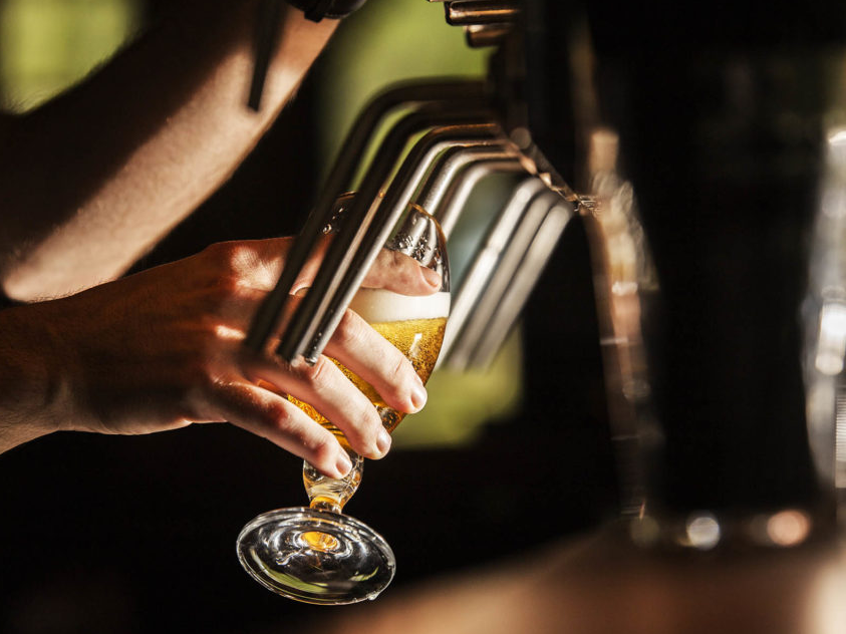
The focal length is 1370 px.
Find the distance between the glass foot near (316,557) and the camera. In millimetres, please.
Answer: roughly 653 mm
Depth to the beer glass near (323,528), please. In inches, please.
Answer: roughly 25.0 in
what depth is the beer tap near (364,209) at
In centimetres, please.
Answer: roughly 54.5 cm
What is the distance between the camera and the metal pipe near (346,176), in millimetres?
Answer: roughly 534 mm
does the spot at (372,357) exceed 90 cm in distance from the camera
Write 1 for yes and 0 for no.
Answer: 0
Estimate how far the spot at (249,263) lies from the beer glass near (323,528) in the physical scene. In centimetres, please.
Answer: roughly 12.9 cm
